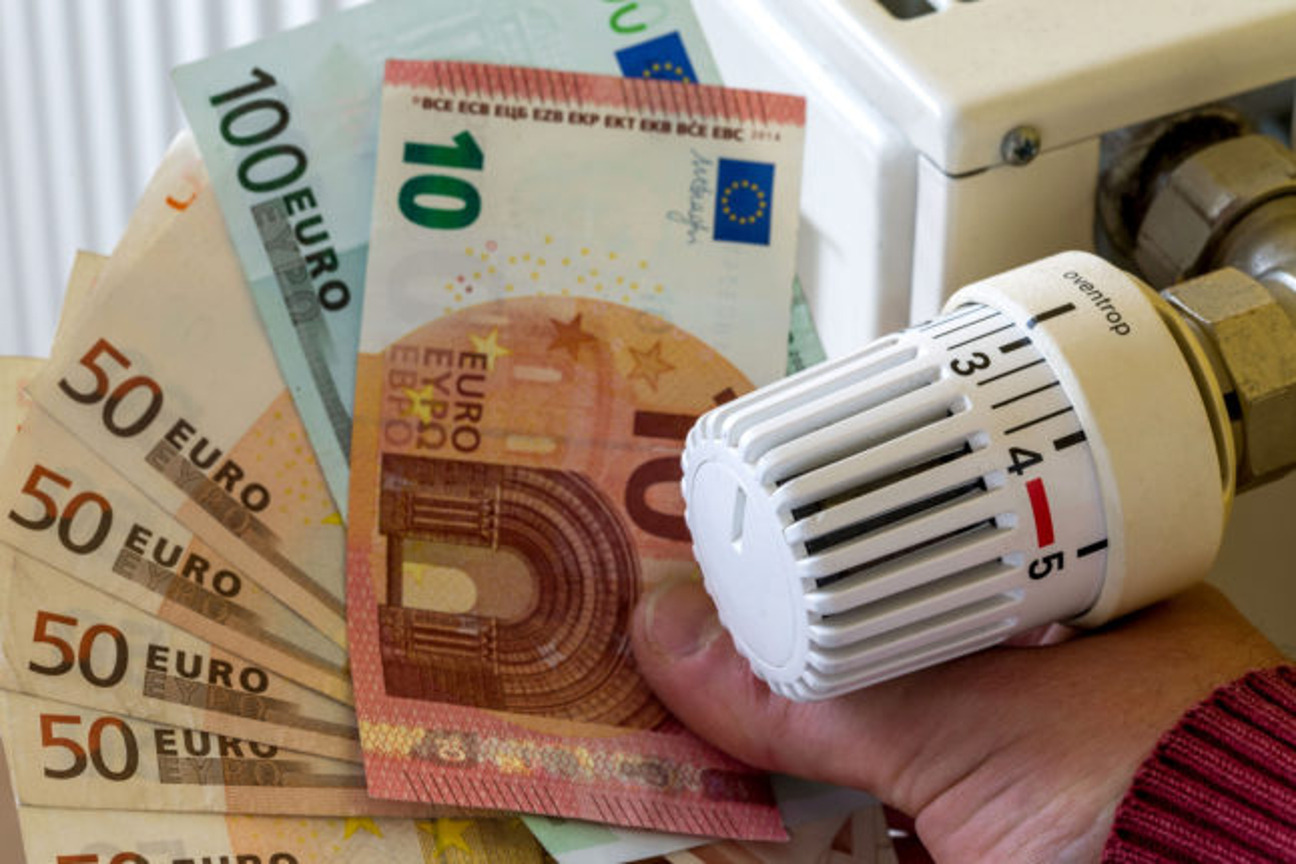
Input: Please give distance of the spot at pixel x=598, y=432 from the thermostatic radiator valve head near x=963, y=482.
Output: around 9.0 centimetres
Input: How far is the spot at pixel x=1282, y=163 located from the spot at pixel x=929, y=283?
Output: around 5.8 centimetres
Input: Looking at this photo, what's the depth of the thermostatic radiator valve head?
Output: around 35.7 centimetres
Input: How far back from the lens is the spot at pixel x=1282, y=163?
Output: around 40.2 centimetres
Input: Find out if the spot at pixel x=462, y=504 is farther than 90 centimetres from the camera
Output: no
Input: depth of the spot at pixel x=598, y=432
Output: around 43.0 centimetres
